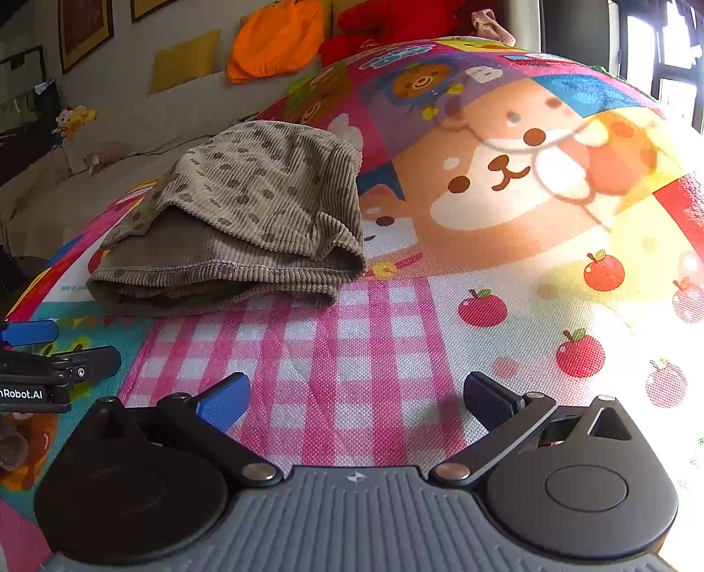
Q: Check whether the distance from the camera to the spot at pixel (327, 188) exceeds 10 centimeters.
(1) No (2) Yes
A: (2)
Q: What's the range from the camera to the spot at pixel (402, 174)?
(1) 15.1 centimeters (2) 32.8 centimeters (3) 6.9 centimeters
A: (2)
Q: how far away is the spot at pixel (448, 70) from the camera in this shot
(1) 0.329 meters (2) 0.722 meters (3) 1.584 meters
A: (1)
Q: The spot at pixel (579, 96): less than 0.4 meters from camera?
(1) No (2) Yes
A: (2)
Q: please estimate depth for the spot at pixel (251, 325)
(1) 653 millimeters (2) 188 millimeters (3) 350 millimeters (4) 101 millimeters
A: (2)
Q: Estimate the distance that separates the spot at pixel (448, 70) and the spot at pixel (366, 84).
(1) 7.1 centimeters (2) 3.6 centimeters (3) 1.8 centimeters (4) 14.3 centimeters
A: (4)
